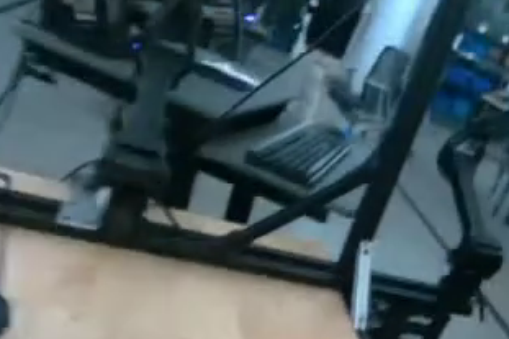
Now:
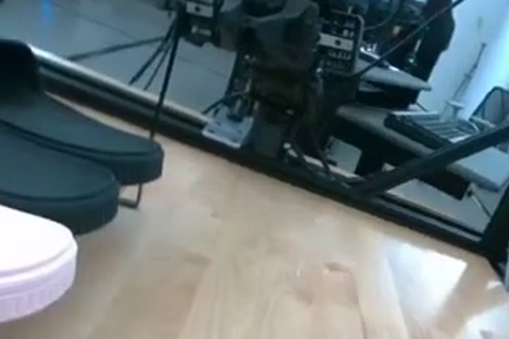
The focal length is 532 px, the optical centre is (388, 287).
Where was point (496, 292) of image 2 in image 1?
[342, 332]
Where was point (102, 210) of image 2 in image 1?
out of view
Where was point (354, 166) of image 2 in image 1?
[224, 205]
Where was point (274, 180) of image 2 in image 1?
[134, 254]
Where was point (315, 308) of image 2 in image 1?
out of view
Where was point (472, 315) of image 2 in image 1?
out of view
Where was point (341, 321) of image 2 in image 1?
out of view
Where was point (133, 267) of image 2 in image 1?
out of view
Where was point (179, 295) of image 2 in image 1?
out of view
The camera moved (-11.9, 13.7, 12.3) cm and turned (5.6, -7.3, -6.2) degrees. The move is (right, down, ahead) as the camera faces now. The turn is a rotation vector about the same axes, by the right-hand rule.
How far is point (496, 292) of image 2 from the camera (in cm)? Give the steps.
Match in image 1: (342, 332)
Lens distortion: small
Without the rotation = (342, 332) rotated by (-5.6, 7.3, 6.2) degrees = (402, 383)
Parallax in x = 402 - 496 = -94 px
Pixels from centre = 402 - 388 = 14 px
Depth = (focal length * move right - pixels from centre * move ahead) / parallax = (532 * (-11.9) - 14 * 12.3) / (-94) = (-6330.8 - 172.2) / (-94) = -6503 / (-94) = 69.2 cm
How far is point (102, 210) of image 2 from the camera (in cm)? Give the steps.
Match in image 1: out of view, so can't triangulate
Depth by eye ~ 31.3 cm
